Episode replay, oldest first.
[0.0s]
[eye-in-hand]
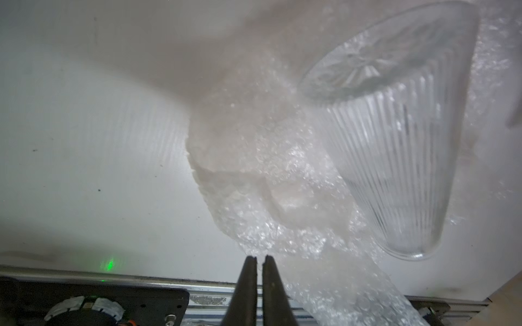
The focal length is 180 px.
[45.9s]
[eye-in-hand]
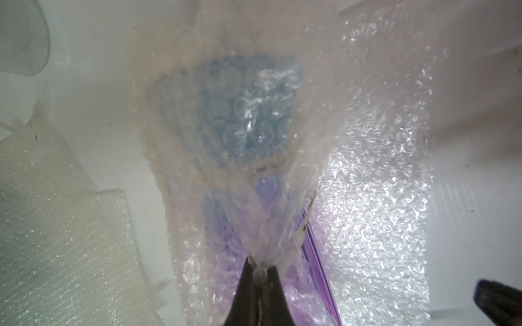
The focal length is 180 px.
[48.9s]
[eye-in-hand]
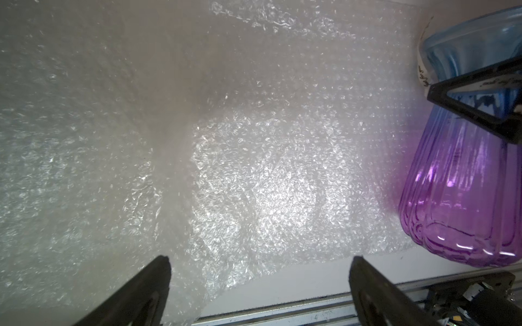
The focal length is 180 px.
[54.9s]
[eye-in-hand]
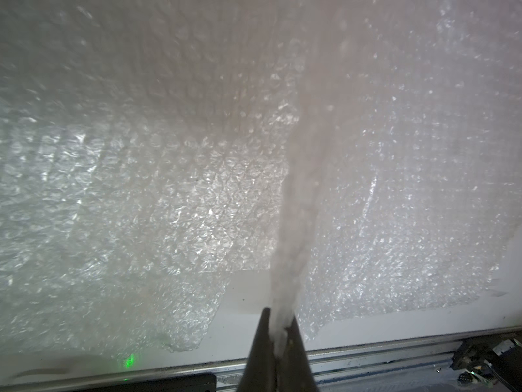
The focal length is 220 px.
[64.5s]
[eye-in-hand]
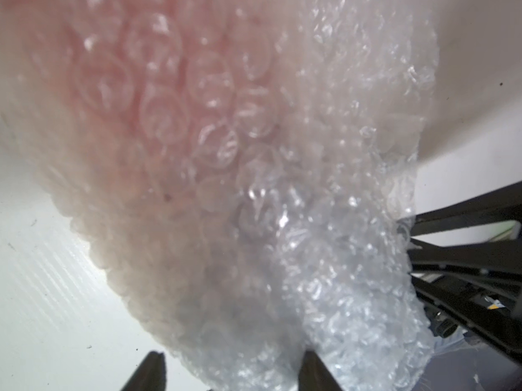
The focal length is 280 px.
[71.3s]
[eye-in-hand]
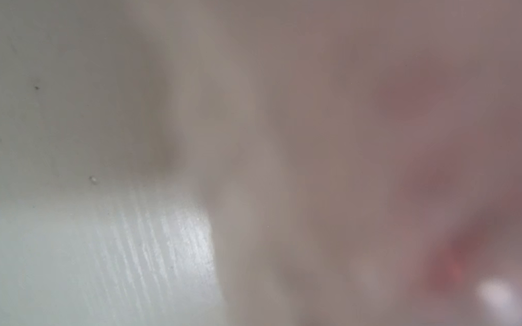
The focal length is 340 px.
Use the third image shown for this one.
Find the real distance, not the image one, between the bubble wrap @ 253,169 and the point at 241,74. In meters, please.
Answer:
About 0.095 meters.
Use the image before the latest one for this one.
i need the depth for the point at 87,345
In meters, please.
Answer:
About 0.174 meters.
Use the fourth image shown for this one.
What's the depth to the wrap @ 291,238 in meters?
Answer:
About 0.196 meters.
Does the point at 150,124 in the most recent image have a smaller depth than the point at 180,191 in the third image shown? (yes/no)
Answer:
Yes.
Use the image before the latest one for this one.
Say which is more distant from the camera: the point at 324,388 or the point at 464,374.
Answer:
The point at 464,374.
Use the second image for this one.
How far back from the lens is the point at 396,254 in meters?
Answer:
About 0.178 meters.
